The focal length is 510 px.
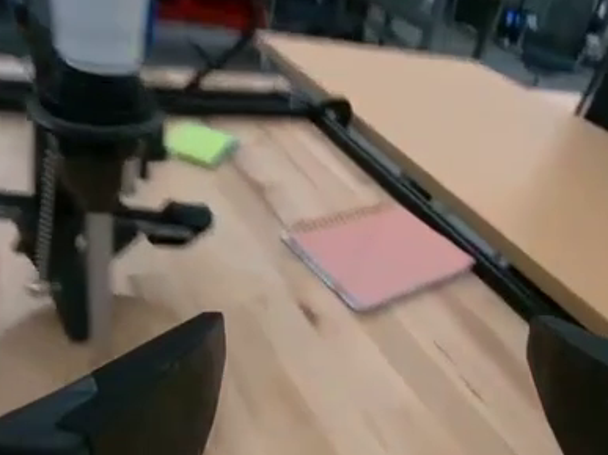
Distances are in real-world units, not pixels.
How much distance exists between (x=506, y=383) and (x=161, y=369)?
16.54 inches

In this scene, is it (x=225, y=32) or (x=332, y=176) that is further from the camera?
(x=225, y=32)

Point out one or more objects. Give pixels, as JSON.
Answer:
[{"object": "lightbulb", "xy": [96, 3]}]

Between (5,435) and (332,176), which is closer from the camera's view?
(5,435)

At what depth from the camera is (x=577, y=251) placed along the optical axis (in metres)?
0.644

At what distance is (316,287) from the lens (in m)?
0.478

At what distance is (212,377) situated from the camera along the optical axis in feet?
0.312

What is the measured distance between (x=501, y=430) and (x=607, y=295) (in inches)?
11.20

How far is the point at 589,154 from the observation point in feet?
3.323

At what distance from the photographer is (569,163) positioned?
0.937 meters

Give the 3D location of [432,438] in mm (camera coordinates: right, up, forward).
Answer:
(95, -155, 364)

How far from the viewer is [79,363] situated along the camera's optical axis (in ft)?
1.167

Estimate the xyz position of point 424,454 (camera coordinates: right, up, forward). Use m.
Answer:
(0.086, -0.162, 0.353)

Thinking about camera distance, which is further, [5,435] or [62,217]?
[62,217]

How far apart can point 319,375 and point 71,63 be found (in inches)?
10.59

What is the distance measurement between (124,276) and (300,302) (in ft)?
0.497

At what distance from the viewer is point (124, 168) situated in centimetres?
29.5

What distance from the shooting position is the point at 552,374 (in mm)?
93
